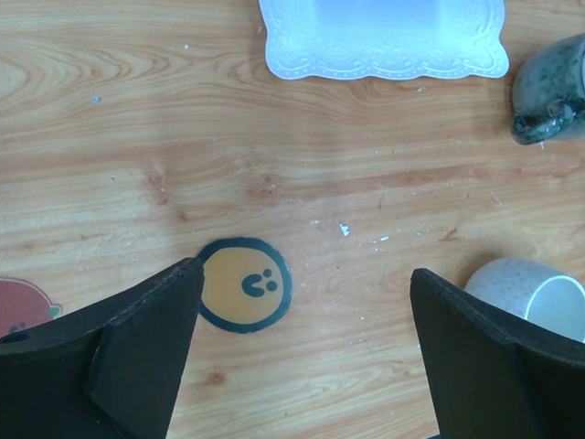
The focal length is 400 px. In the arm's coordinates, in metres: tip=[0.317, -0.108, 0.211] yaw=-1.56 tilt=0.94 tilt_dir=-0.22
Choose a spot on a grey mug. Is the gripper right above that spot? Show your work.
Grey mug: pixel (579, 86)
Going straight down, the gripper lands at: (240, 251)
Error right in the image ~ 0.277 m
Error up in the image ~ 0.148 m
Image right, in the arm's axes = (cos(yaw), sin(yaw)) = (cos(-1.56), sin(-1.56)) = (0.011, -1.000)
Image up, in the arm's axes = (-sin(yaw), cos(yaw)) = (1.000, 0.011)
Move = error right * image right + error up * image up = 0.277 * (0.011, -1.000) + 0.148 * (1.000, 0.011) = (0.151, -0.275) m
Goal = tip + move = (0.317, -0.108) + (0.151, -0.275) = (0.468, -0.383) m
Distance to move = sqrt(0.151**2 + (-0.275)**2) = 0.314 m
Lined up (within 0.02 m)? 0.314 >= 0.02, so no
